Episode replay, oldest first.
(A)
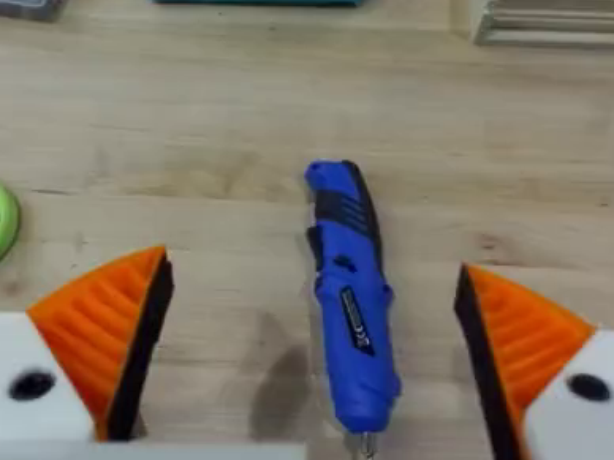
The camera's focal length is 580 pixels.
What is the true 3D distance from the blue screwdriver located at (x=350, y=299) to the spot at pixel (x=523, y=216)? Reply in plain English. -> It's about 17.2cm.
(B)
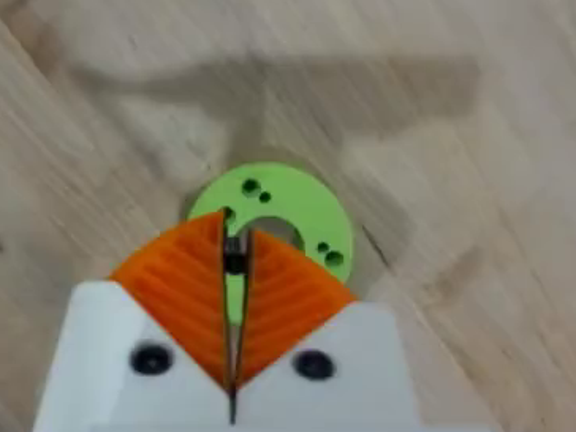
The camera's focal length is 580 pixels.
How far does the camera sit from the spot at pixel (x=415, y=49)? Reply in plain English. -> Somewhere near 31.2cm.
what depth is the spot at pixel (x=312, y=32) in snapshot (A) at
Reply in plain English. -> About 54.6cm.
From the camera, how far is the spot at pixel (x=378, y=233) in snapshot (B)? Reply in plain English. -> 32.8cm, roughly.
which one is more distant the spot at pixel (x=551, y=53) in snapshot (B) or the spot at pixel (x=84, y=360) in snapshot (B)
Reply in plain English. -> The spot at pixel (x=551, y=53) in snapshot (B).
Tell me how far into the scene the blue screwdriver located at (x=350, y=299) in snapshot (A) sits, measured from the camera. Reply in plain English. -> It's roughly 40.9cm from the lens.
